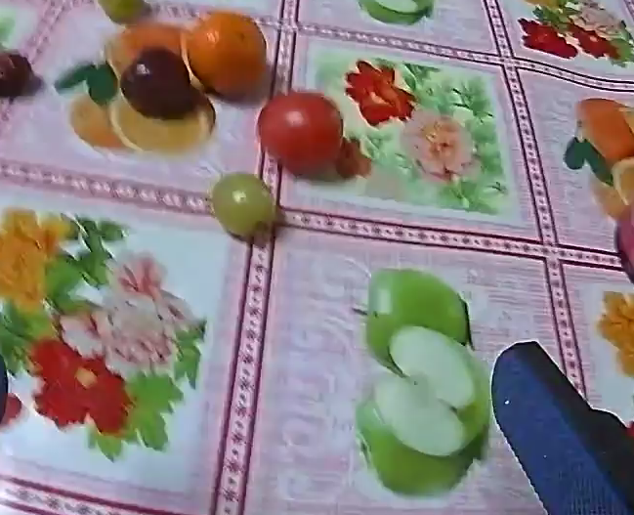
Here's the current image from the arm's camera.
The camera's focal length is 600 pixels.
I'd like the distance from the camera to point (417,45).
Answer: 30.6 centimeters
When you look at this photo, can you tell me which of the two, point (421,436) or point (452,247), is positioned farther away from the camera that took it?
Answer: point (452,247)
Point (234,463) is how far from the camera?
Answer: 17.6 centimeters
